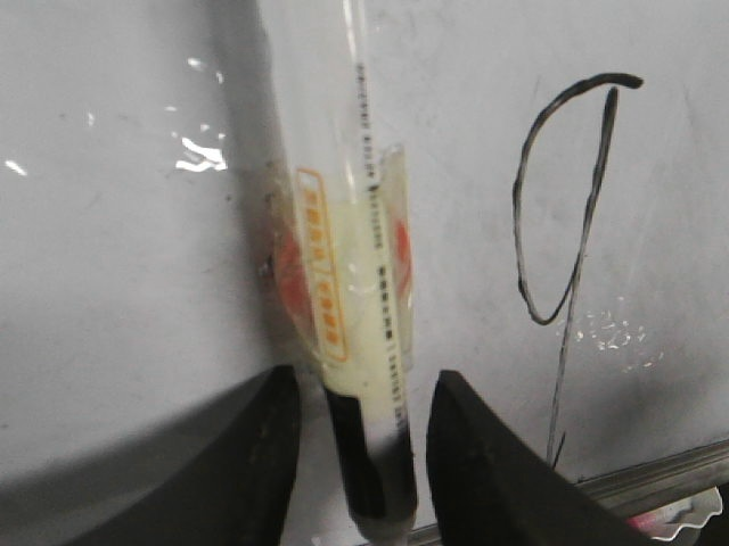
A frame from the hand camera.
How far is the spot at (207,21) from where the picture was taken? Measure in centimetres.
9.6 cm from the camera.
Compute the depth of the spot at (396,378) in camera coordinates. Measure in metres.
Depth: 0.105 m.
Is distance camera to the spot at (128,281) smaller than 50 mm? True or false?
false
